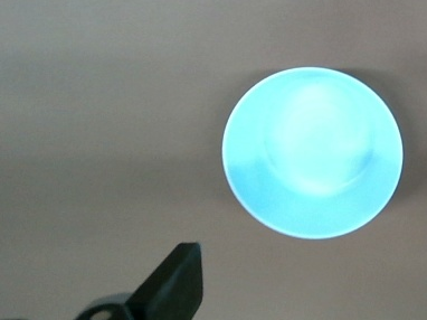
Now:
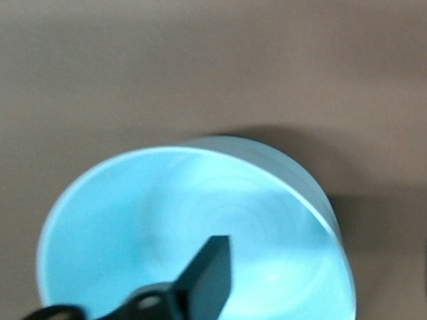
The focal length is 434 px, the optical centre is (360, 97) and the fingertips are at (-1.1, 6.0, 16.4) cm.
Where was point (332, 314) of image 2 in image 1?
[379, 179]
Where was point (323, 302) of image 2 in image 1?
[373, 175]
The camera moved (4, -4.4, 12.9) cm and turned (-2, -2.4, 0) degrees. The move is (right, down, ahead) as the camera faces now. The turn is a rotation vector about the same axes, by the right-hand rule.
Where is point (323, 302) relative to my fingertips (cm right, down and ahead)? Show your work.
In image 1: (373, 175)
Lens distortion: small
Without the rotation = (373, 175) rotated by (2, 2.4, 0) degrees = (391, 160)
Parallax in y = 160 - 302 = -142 px
Pixels from centre = 160 - 97 = 63 px
Depth = (focal length × move down - pixels from centre × move ahead) / parallax = (434 × (-4.4) - 63 × 12.9) / (-142) = (-1909.6 - 812.7) / (-142) = -2722.3 / (-142) = 19.2 cm
Right of the camera = (x - centre x) × depth / focal length = (323 - 360) × 19.2 / 434 = -1.6 cm
Down from the camera = (y - centre y) × depth / focal length = (302 - 97) × 19.2 / 434 = 9.1 cm
From the fingertips = (right, down, depth) - fingertips = (-1.6, 9.1, 19.2) - (-1.1, 6.0, 16.4) = (-0.5, 3.1, 2.8) cm
Would the fingertips close on that exact spot? no
